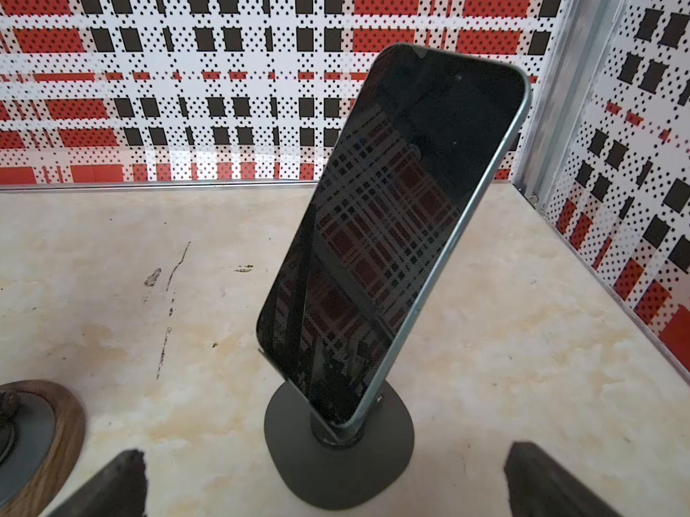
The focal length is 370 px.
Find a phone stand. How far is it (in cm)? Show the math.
Position in the image: (336, 475)
Edges: (268, 446), (413, 445)
Size in pixels = √((413 − 268)² + (446 − 445)²) = 145 px
True size ≈ 8.1 cm
Depth = focal length × true size ÷ size in pixels = 370 × 8.1 ÷ 145 = 20.7 cm
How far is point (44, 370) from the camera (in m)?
0.25
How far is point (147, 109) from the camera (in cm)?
45.0
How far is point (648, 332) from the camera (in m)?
0.34
